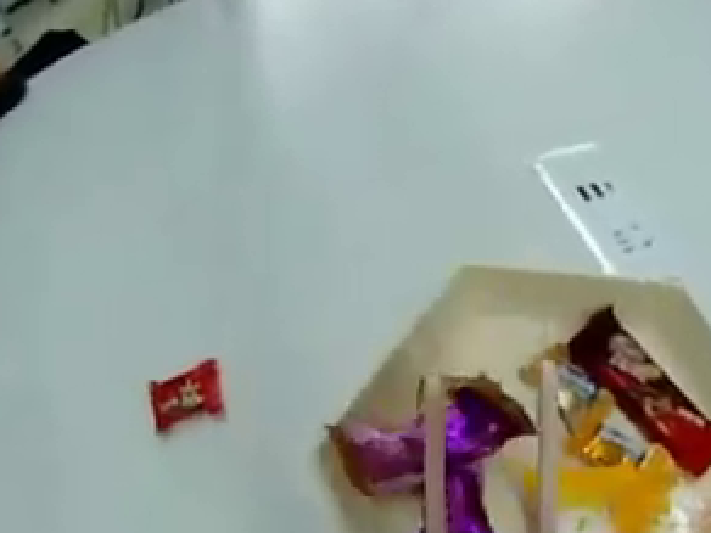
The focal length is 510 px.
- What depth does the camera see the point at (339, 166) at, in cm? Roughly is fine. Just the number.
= 34
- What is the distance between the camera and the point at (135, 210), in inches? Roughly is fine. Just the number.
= 14
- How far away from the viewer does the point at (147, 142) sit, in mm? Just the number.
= 397
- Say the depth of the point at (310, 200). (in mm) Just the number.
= 326
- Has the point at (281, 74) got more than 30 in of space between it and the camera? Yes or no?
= No
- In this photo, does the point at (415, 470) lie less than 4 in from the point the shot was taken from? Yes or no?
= No
